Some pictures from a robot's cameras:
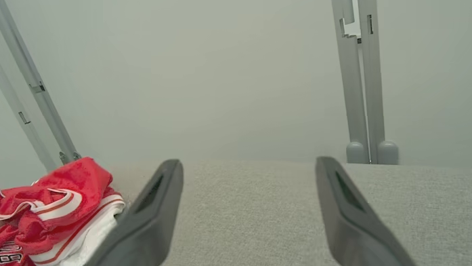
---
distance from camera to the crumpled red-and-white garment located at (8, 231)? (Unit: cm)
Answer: 37.3 centimetres
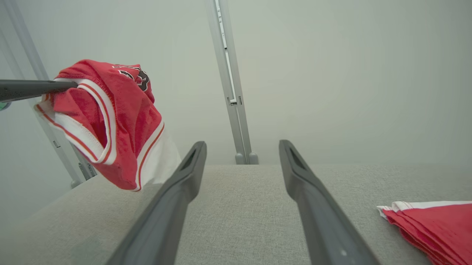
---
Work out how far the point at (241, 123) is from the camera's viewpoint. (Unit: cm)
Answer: 78.7 centimetres
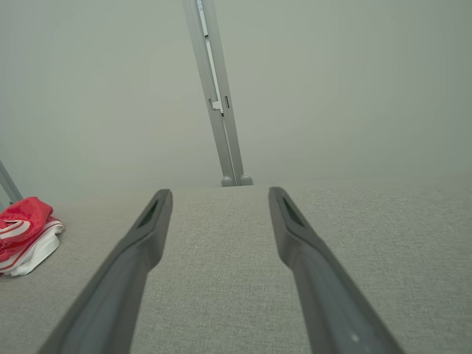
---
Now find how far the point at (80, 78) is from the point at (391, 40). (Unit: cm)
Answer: 89.5 centimetres
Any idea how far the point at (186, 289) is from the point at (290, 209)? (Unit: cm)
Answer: 21.8 centimetres
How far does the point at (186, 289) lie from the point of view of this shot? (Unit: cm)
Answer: 26.7 centimetres
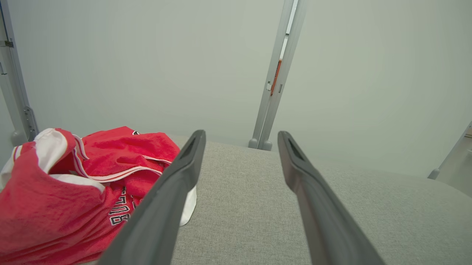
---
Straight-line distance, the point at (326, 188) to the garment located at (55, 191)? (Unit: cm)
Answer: 21.4 centimetres
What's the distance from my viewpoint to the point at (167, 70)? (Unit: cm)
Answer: 69.2 centimetres
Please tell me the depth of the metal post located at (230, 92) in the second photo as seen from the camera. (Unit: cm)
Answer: 74.8 centimetres
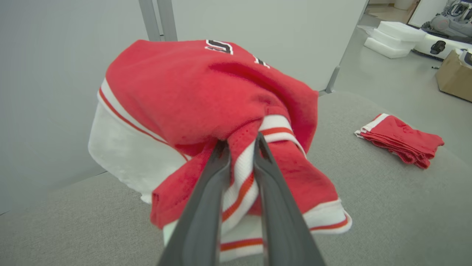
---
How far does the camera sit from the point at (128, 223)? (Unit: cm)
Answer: 30.0 centimetres
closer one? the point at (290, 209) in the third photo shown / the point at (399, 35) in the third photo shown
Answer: the point at (290, 209) in the third photo shown
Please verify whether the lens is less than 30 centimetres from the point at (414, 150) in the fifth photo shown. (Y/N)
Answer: N
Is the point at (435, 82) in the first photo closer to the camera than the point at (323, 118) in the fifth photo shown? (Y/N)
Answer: N
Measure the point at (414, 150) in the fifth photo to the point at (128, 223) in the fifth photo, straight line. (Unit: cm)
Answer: 60.2 centimetres
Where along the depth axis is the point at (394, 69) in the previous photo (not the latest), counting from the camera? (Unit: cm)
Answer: 68.8 centimetres
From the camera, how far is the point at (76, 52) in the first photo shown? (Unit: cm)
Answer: 101.0 centimetres
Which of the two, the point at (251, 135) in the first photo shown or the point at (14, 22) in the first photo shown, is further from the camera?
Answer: the point at (14, 22) in the first photo shown
